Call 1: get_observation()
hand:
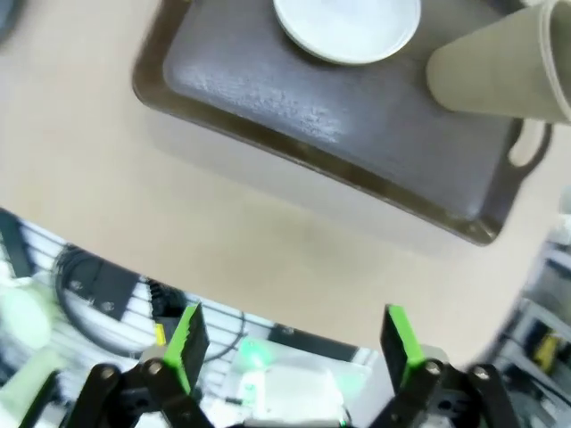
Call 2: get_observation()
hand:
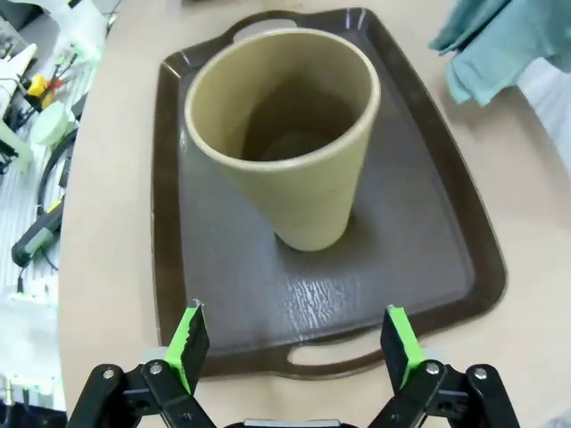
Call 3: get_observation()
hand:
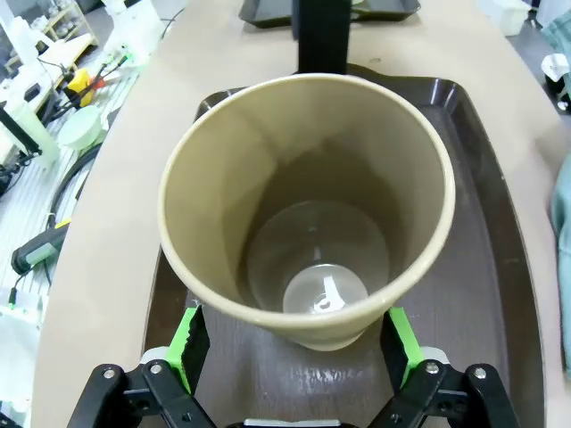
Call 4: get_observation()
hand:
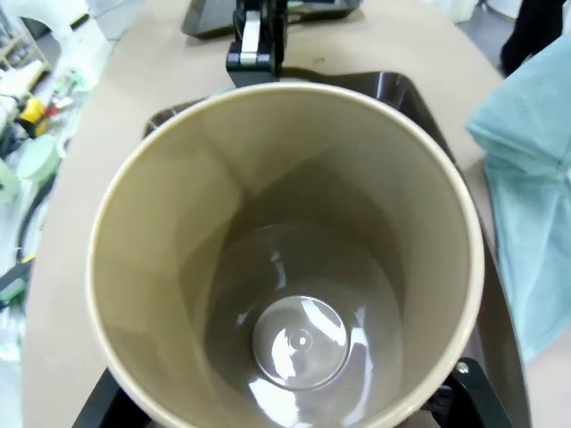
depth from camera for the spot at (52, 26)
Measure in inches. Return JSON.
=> {"value_in": 20.2}
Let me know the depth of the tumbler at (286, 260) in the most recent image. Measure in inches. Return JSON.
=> {"value_in": 6.4}
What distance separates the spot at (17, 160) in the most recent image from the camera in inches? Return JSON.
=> {"value_in": 24.0}
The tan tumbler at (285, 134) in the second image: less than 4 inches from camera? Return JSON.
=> {"value": false}
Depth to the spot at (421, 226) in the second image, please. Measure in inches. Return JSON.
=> {"value_in": 10.3}
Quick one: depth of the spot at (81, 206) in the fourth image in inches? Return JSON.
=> {"value_in": 12.3}
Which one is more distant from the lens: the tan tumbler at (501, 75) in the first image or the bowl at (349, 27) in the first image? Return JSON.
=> {"value": "bowl"}
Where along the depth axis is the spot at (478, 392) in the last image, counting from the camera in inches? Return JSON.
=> {"value_in": 3.1}
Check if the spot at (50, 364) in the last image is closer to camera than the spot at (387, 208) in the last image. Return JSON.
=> {"value": false}
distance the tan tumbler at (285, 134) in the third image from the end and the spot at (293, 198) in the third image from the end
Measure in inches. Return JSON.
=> {"value_in": 3.9}
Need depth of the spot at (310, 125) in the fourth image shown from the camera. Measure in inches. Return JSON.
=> {"value_in": 4.5}
